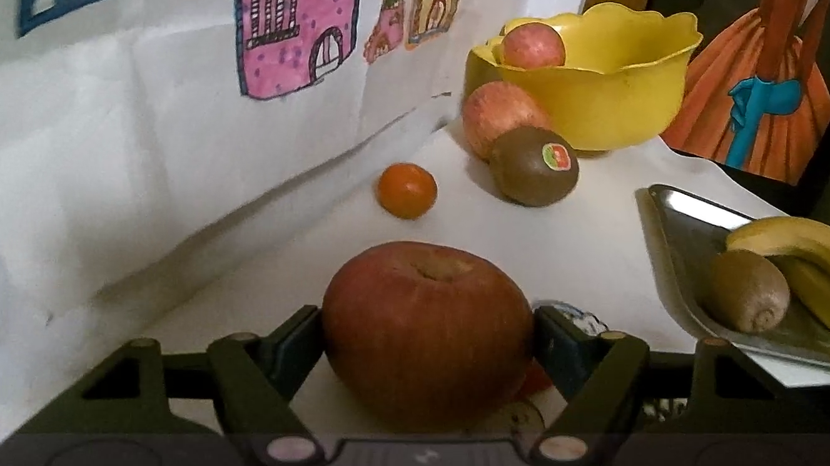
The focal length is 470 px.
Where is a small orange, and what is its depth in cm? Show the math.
Location: (408, 190)
Endpoints: (381, 176), (433, 205)
Span in pixels = √((433 - 381)² + (205 - 176)²) = 60 px
Actual span ≈ 3.4 cm
Distance = focal length · actual span / span in pixels = 470 · 3.4 / 60 = 26.6 cm
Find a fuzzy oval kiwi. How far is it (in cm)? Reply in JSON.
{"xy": [533, 165], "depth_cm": 29.1}
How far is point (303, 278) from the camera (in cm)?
20.6
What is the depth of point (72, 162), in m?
0.100
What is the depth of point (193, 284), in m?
0.175
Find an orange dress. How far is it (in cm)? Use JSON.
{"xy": [762, 46], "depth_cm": 73.4}
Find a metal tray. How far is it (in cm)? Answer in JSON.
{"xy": [696, 227], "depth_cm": 36.0}
